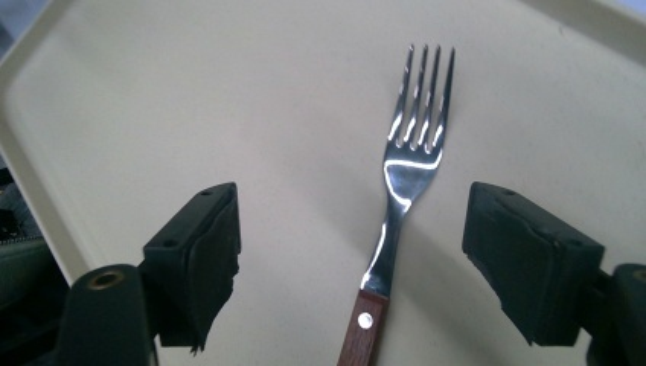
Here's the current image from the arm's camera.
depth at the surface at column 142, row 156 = 20 cm.
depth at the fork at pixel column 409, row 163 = 15 cm.
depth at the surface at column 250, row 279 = 17 cm.
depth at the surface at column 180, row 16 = 22 cm.
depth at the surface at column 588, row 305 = 7 cm.
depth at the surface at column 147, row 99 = 21 cm.
